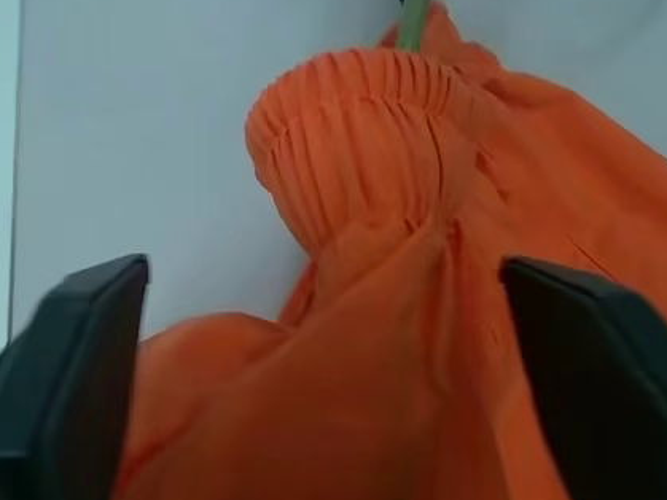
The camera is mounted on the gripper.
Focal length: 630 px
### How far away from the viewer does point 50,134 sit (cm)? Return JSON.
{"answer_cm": 34}

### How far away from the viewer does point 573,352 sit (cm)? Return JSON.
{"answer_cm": 9}

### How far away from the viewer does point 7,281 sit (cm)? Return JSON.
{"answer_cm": 31}

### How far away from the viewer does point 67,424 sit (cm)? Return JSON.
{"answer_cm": 6}

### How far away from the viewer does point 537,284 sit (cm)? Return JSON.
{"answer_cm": 10}

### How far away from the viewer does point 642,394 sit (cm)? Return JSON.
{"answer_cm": 7}

